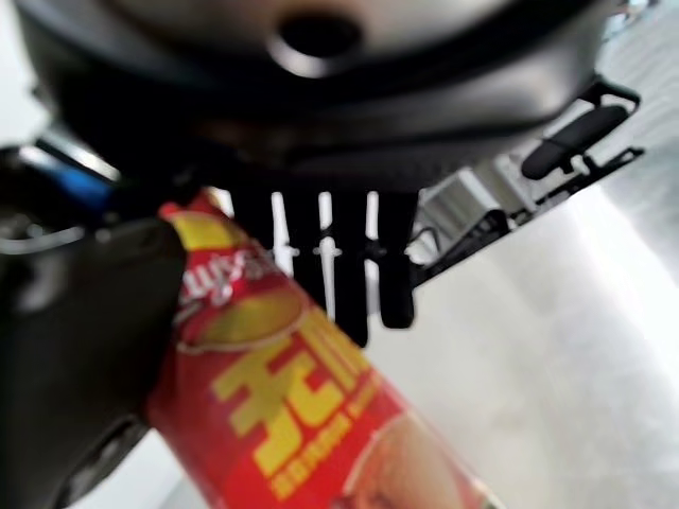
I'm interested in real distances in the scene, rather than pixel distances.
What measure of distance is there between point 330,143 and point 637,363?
18.0 centimetres

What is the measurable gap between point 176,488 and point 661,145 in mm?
921

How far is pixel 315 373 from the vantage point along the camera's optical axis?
84mm

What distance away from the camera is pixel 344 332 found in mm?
114

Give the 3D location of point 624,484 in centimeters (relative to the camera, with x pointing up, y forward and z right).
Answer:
(-8.3, 11.9, 10.9)

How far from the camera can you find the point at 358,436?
0.078 metres

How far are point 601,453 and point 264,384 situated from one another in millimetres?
149

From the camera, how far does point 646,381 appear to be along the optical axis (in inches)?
5.46

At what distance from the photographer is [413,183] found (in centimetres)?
7.8

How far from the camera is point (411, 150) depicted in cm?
6.2

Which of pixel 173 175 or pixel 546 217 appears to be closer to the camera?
pixel 173 175

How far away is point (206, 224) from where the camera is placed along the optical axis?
89mm

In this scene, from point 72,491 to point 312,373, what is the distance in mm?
55

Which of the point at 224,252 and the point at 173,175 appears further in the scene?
the point at 224,252

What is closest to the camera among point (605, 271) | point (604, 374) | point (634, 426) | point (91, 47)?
point (91, 47)

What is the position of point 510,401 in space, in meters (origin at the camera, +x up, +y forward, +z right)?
(-0.083, 0.196, 0.106)

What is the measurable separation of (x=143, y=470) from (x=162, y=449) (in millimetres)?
48

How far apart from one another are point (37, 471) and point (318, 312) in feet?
0.204

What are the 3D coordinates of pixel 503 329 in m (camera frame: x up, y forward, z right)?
(-0.050, 0.253, 0.131)

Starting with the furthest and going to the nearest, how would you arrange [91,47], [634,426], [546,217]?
[546,217] → [634,426] → [91,47]

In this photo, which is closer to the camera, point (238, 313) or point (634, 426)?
point (238, 313)

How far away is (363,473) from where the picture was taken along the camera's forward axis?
0.245ft

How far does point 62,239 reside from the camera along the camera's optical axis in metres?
0.049
